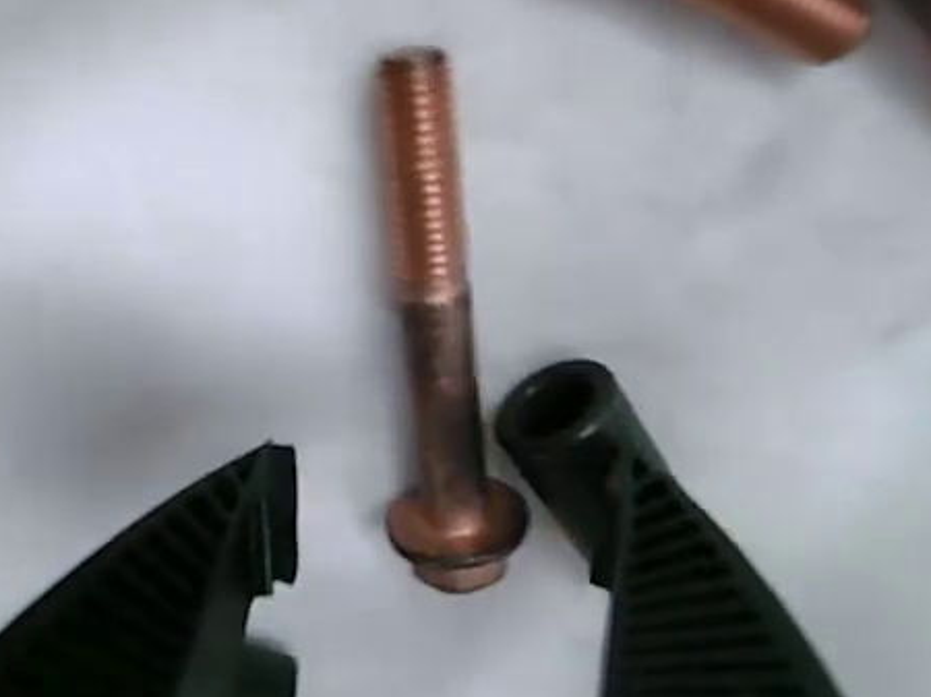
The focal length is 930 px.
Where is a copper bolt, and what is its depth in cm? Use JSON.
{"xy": [423, 261], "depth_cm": 12.0}
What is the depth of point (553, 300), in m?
0.131
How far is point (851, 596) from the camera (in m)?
0.159
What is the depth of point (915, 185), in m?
0.124
